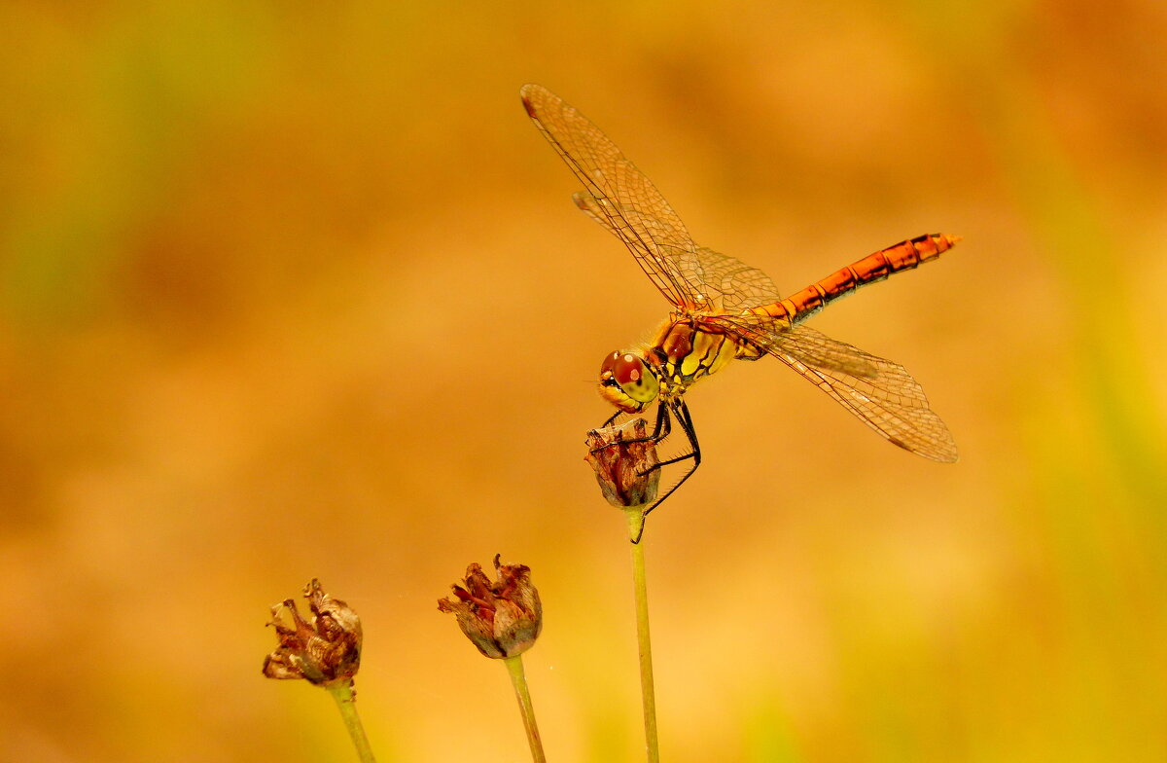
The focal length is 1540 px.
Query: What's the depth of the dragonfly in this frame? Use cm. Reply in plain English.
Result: The depth is 14.8 centimetres.
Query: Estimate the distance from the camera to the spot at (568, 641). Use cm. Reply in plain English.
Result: Roughly 16.3 centimetres.
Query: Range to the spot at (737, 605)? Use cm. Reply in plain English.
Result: Around 16.5 centimetres.
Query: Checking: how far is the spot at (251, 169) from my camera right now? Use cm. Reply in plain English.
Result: The spot at (251, 169) sits about 18.8 centimetres away.
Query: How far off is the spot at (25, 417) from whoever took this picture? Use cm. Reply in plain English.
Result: I'd estimate 17.9 centimetres.
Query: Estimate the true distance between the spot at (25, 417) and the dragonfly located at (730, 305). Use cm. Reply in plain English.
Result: That's roughly 8.6 centimetres.
